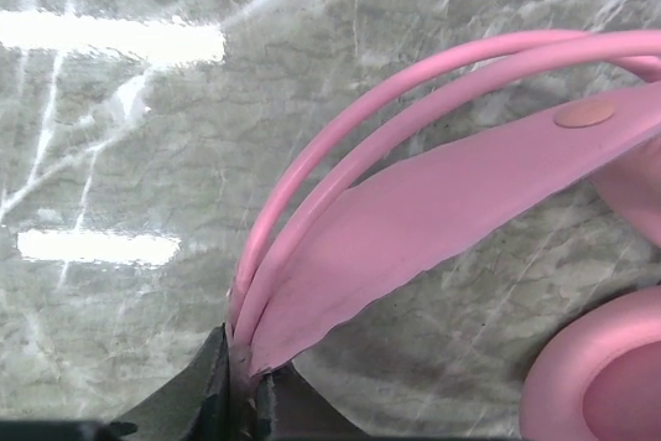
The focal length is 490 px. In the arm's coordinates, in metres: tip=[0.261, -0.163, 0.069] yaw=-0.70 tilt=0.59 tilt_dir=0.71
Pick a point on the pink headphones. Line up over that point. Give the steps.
Pink headphones: pixel (355, 242)
Spot straight below the gripper: (243, 281)
Gap right in the image: about 0.024 m
Gap up in the image: about 0.037 m
Image right, in the arm's axes = (cos(yaw), sin(yaw)) = (cos(-0.70), sin(-0.70)) = (0.765, -0.644)
Image up, in the arm's axes = (-sin(yaw), cos(yaw)) = (0.644, 0.765)
Move = gap right * image right + gap up * image up = 0.024 * (0.765, -0.644) + 0.037 * (0.644, 0.765) = (0.042, 0.013) m
New position = tip + move = (0.261, -0.163) + (0.042, 0.013) = (0.303, -0.150) m
Distance to move = sqrt(0.042^2 + 0.013^2) = 0.044 m
Lined up already (within 0.02 m)? 0.044 >= 0.02, so no
